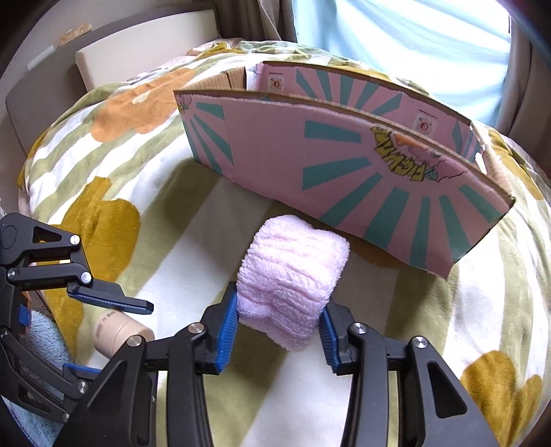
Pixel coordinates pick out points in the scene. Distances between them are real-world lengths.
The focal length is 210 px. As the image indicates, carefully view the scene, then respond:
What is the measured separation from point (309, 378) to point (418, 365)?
0.317 ft

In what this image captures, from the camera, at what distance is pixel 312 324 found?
3.71 inches

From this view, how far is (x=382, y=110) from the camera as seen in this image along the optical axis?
0.686ft

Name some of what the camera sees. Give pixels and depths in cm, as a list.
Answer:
- pink cardboard box [345,165]: 13.3 cm
- bed [309,395]: 11.8 cm

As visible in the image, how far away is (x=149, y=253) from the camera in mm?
190

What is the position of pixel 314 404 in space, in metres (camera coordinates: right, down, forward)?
(0.028, 0.120, 0.113)

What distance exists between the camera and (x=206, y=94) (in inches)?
5.94

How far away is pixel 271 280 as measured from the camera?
0.100 m

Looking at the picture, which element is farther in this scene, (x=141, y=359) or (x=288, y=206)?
(x=288, y=206)

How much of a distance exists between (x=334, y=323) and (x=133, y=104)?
1.795ft

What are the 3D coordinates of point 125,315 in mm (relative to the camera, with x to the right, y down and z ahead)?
(-88, 47, 95)

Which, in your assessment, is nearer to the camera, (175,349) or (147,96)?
(175,349)

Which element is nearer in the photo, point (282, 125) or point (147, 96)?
point (282, 125)

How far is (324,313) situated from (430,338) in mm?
129

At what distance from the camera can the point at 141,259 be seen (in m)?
0.186

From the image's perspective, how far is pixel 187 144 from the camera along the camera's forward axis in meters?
0.272

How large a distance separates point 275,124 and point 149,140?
0.948ft

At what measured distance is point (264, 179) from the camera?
191mm
